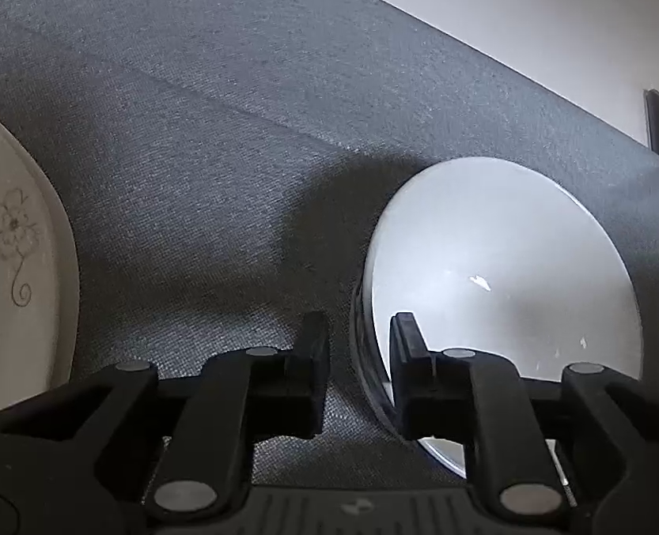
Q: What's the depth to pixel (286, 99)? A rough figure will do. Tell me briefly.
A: It's about 26cm away.
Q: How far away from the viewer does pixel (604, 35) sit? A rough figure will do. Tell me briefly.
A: Its depth is about 39cm.
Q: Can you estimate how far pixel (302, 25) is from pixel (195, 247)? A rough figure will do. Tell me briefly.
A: Straight line: 13cm.
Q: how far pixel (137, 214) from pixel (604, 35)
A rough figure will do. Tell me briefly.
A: I'd say 36cm.
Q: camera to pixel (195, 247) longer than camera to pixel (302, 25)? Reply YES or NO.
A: NO
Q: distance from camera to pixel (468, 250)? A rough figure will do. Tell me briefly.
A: 21cm from the camera.
